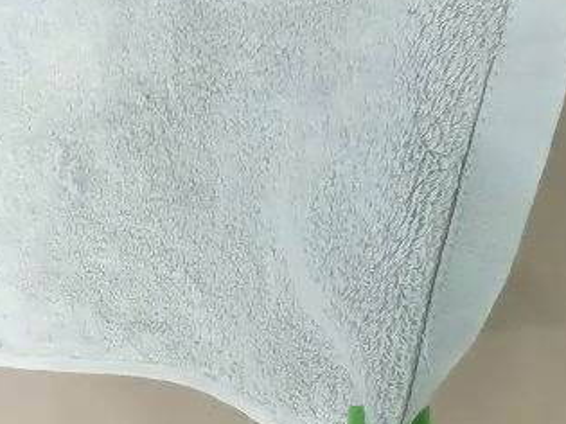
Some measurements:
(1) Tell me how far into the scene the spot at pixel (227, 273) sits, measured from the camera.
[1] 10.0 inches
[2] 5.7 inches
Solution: [1] 10.0 inches
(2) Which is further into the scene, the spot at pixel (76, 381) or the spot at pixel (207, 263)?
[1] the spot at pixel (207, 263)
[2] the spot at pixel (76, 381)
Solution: [2] the spot at pixel (76, 381)
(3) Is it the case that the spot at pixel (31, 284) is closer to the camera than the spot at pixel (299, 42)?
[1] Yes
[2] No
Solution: [2] No
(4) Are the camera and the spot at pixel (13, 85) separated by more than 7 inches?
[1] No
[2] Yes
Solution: [2] Yes
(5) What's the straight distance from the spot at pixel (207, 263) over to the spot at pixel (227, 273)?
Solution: 0.4 inches
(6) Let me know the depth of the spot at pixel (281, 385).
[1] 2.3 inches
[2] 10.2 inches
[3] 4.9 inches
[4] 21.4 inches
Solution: [2] 10.2 inches
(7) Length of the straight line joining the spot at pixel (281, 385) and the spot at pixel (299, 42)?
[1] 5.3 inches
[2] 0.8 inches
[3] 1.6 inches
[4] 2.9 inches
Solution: [1] 5.3 inches
